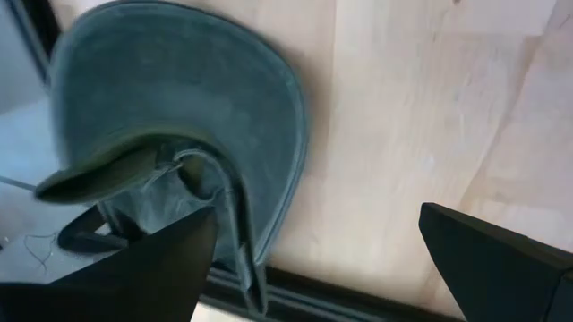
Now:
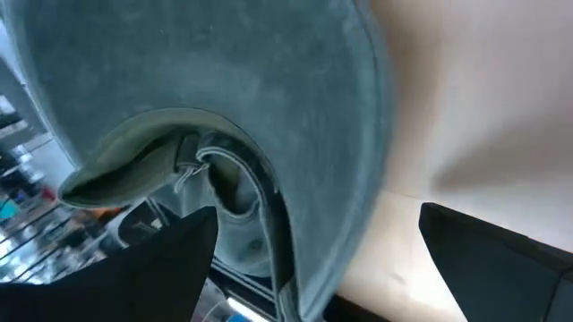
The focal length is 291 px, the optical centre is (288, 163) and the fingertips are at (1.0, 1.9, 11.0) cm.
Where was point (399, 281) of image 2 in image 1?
[316, 242]
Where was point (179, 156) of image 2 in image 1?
[159, 157]
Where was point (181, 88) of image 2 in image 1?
[171, 108]
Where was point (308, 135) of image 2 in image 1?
[262, 139]
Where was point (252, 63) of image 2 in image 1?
[227, 92]
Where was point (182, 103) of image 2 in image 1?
[169, 118]
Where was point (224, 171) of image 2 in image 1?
[189, 171]
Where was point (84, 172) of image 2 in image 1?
[70, 170]
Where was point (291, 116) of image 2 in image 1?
[250, 126]
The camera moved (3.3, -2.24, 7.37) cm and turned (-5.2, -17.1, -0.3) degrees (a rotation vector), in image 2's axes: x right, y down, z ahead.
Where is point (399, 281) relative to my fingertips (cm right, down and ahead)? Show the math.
Same point in image 1: (316, 242)
Lens distortion: small
Corrected for the turn = (316, 242) rotated by (5.2, 17.1, 0.3) degrees = (407, 219)
Shift in y = 219 - 281 = -62 px
Pixels from centre = 219 - 163 = 56 px
Depth = (focal length * move down - pixels from centre * move ahead) / shift = (291 * (-2.24) - 56 * 7.37) / (-62) = (-651.84 - 412.72) / (-62) = -1064.56 / (-62) = 17.2 cm
Right of the camera = (x - centre x) * depth / focal length = (399 - 288) * 17.2 / 291 = 6.6 cm
Down from the camera = (y - centre y) * depth / focal length = (281 - 163) * 17.2 / 291 = 7.0 cm
Offset = (right, down, depth) - fingertips = (6.6, 7.0, 17.2) - (1.0, 1.9, 11.0) = (5.6, 5.1, 6.2) cm
Is that point where the fingertips would close? no
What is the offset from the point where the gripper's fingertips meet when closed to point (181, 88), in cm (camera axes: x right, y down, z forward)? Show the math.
Same point in image 1: (171, 108)
Lens distortion: small
Corrected for the turn = (171, 108) rotated by (5.2, 17.1, 0.3) degrees = (263, 84)
Shift in x = 263 - 181 = 82 px
Pixels from centre = 263 - 288 = -25 px
Depth = (focal length * move right - pixels from centre * move ahead) / shift = (291 * 3.3 - (-25) * 7.37) / 82 = (960.3 - (-184.25)) / 82 = 1144.55 / 82 = 14.0 cm
Right of the camera = (x - centre x) * depth / focal length = (181 - 288) * 14.0 / 291 = -5.1 cm
Down from the camera = (y - centre y) * depth / focal length = (88 - 163) * 14.0 / 291 = -3.6 cm
Offset = (right, down, depth) - fingertips = (-5.1, -3.6, 14.0) - (1.0, 1.9, 11.0) = (-6.1, -5.5, 3.0) cm
Is that point where the fingertips would close? no
